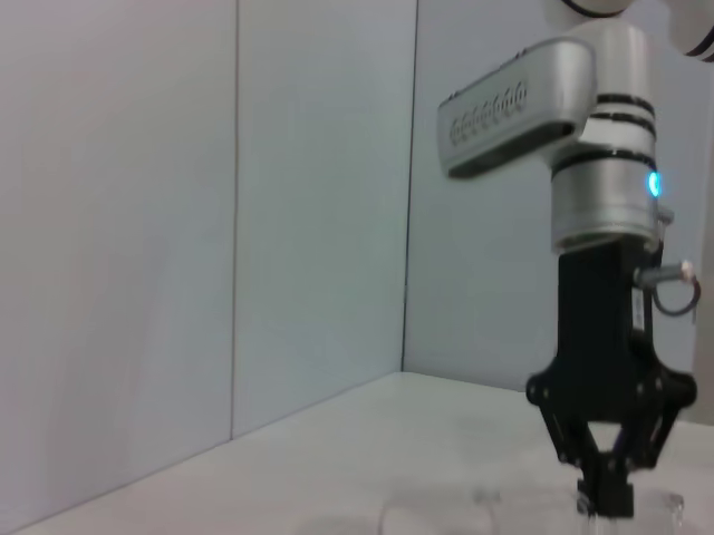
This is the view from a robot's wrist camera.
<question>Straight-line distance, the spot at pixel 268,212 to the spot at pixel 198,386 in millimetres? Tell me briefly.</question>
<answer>About 195 millimeters apart.</answer>
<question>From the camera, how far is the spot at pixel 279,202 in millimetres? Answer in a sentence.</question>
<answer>The spot at pixel 279,202 sits about 733 millimeters away.</answer>
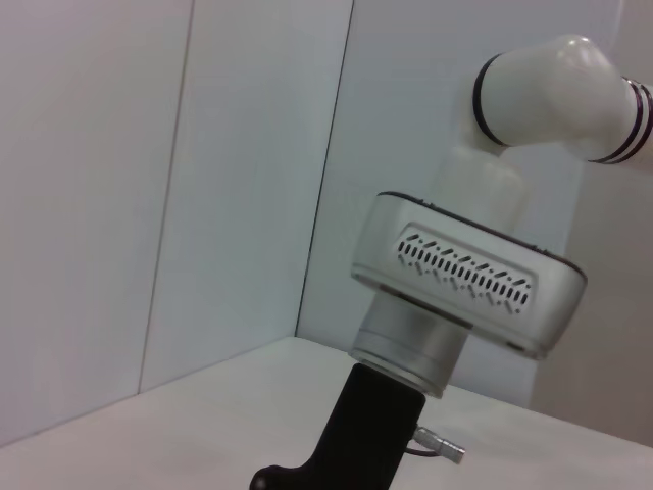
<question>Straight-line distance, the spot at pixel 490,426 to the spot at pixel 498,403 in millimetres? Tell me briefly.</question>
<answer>About 98 millimeters apart.</answer>
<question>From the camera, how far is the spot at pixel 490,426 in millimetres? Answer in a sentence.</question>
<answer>The spot at pixel 490,426 sits about 819 millimeters away.</answer>
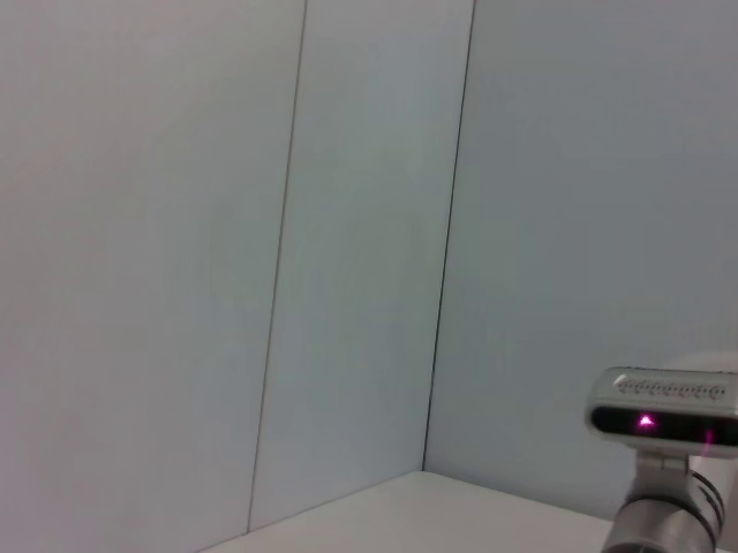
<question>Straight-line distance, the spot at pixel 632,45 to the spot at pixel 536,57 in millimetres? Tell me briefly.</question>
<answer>About 127 millimeters apart.</answer>
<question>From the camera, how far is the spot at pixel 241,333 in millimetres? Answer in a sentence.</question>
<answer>The spot at pixel 241,333 sits about 666 millimeters away.</answer>
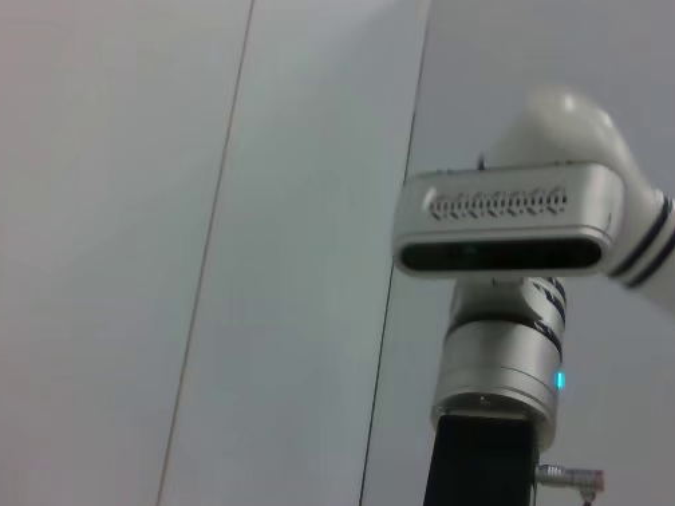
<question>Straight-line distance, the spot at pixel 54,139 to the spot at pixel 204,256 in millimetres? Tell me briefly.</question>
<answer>About 197 millimeters apart.</answer>
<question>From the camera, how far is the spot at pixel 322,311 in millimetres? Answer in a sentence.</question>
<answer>The spot at pixel 322,311 sits about 937 millimeters away.</answer>
